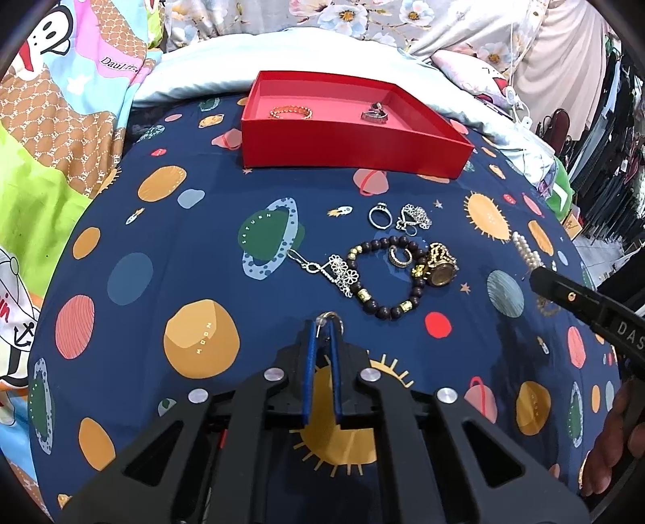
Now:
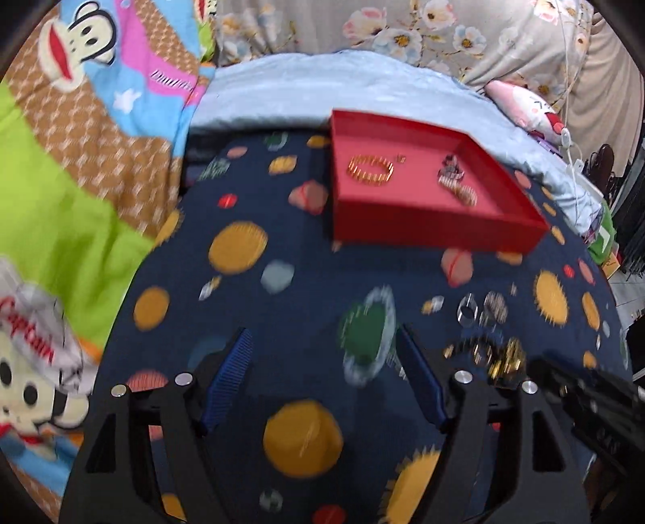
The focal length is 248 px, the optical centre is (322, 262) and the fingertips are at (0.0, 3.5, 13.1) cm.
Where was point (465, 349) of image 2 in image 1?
[380, 248]
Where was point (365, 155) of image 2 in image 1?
[289, 106]
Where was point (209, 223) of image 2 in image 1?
[139, 171]
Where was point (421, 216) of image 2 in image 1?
[327, 132]
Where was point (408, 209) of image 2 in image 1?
[311, 124]
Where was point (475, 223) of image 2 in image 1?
[384, 137]
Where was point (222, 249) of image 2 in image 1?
[148, 186]
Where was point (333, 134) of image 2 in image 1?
[258, 90]
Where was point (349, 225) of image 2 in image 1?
[258, 149]
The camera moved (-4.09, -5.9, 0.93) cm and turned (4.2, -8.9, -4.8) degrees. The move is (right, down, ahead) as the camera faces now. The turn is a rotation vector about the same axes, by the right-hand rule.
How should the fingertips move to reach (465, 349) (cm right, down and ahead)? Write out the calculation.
Same point in image 1: (380, 248)
Lens distortion: too large to triangulate
Depth by eye: about 15.9 cm
Right of the camera: about 11.0 cm
Down from the camera: about 6.7 cm
Offset = (right, down, depth) - fingertips = (11.0, 6.7, 15.9) - (0.0, 3.5, 13.1) = (11.0, 3.2, 2.8) cm
Would the fingertips close on that exact spot? no
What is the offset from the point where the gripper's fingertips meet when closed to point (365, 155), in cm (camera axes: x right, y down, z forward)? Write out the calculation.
Same point in image 1: (289, 106)
Lens distortion: too large to triangulate
Depth by eye: about 31.0 cm
Right of the camera: about 5.9 cm
Down from the camera: about -14.4 cm
Offset = (right, down, depth) - fingertips = (5.9, -14.4, 31.0) - (0.0, 3.5, 13.1) = (5.9, -17.9, 17.9) cm
Would the fingertips close on that exact spot? no
